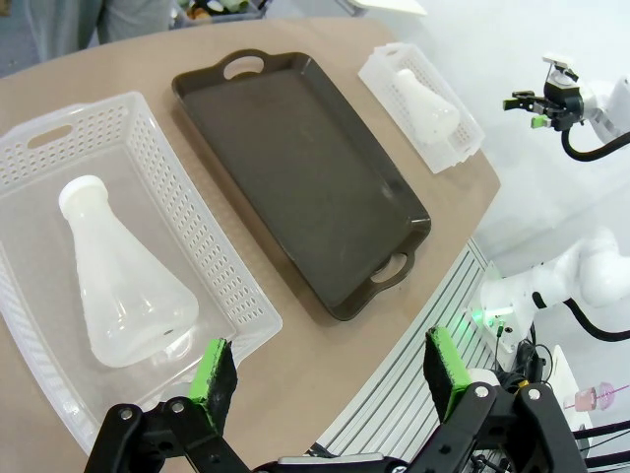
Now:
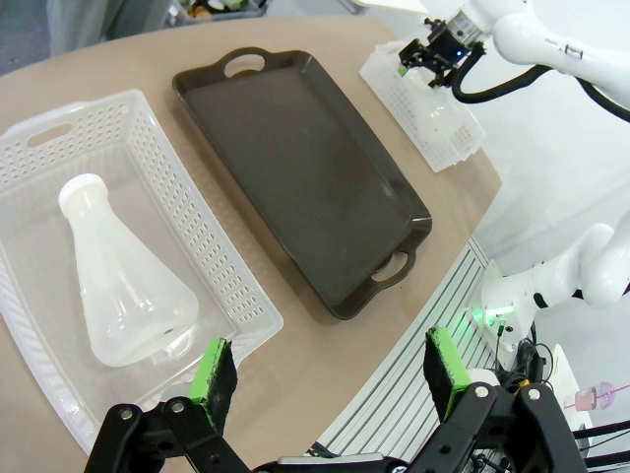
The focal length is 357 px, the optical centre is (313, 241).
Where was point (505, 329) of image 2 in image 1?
[504, 330]
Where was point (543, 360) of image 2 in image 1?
[543, 360]
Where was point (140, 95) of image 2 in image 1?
[139, 97]
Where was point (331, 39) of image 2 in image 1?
[330, 41]
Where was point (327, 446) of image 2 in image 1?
[326, 447]
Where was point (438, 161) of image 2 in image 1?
[437, 162]
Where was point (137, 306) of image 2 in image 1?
[137, 308]
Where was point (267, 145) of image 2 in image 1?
[266, 147]
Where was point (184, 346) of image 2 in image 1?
[184, 347]
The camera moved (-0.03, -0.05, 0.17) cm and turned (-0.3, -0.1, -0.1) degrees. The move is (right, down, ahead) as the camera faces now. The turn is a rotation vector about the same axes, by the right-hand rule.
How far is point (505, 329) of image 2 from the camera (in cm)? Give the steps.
In image 1: (504, 330)
Lens distortion: too large to triangulate
Depth ≈ 82.2 cm
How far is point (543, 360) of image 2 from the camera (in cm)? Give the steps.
In image 1: (543, 360)
Lens distortion: too large to triangulate
Depth ≈ 89.9 cm
